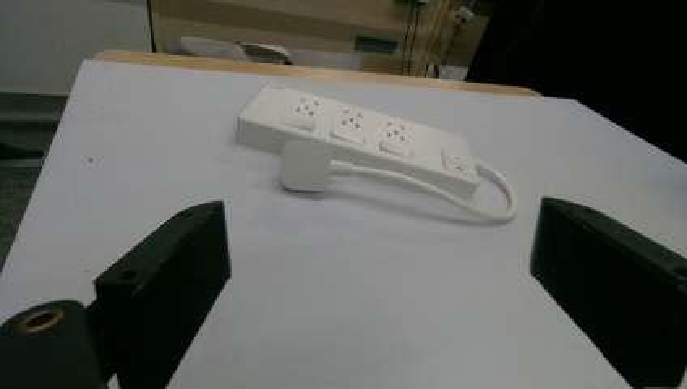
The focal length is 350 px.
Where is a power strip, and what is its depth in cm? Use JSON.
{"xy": [373, 140], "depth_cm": 31.4}
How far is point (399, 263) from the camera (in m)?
0.239
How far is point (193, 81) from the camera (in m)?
0.375
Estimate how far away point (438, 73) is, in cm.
176.2
